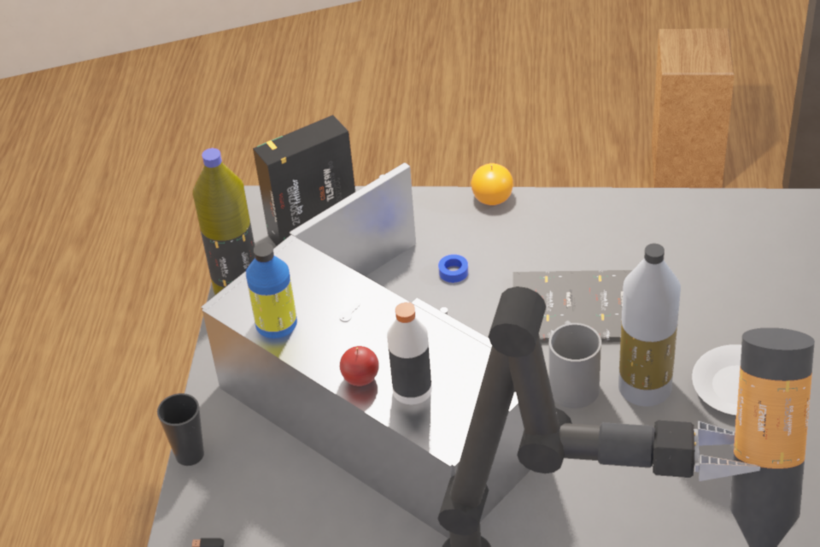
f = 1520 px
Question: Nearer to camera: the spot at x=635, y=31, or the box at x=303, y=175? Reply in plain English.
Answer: The spot at x=635, y=31 and the box at x=303, y=175 differ in depth, and the closer of them is the box at x=303, y=175.

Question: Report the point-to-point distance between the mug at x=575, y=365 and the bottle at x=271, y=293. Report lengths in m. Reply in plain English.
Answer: The distance separating the mug at x=575, y=365 and the bottle at x=271, y=293 is roughly 0.50 metres.

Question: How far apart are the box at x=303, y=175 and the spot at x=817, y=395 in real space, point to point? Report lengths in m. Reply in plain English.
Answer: distance from the box at x=303, y=175 to the spot at x=817, y=395 is roughly 0.96 metres

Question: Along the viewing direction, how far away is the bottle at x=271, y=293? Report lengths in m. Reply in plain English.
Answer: The bottle at x=271, y=293 lies at roughly 2.31 metres from the camera.

